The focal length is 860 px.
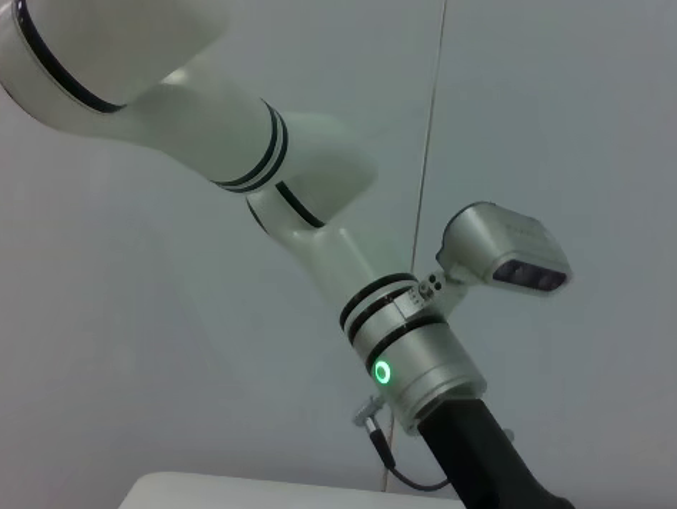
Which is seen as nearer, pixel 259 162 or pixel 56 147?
pixel 259 162

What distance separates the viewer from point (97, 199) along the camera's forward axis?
2.449 ft

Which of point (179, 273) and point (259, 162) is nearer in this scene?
point (259, 162)

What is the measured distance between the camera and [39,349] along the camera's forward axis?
767 millimetres

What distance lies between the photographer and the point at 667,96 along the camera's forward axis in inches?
28.81

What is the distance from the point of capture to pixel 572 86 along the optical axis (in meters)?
0.730

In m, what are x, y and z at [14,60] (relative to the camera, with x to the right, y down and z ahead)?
(-0.137, -0.082, 0.376)

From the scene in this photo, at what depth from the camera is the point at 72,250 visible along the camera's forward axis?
754 millimetres

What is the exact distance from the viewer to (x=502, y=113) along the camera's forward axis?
2.407ft

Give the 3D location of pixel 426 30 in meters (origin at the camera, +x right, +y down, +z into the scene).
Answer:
(0.073, -0.187, 0.724)

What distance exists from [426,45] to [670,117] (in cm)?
21.7

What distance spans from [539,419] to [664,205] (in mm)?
218

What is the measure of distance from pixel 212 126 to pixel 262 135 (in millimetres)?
35

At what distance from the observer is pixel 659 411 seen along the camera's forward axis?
0.770 m

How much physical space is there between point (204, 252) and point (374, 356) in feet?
0.941

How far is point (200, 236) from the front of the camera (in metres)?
0.749

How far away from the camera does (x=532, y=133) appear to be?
736 mm

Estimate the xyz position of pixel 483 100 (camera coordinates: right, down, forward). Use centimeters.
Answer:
(12.3, -13.0, 73.2)

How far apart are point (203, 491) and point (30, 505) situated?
0.174 metres

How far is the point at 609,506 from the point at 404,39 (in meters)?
0.455
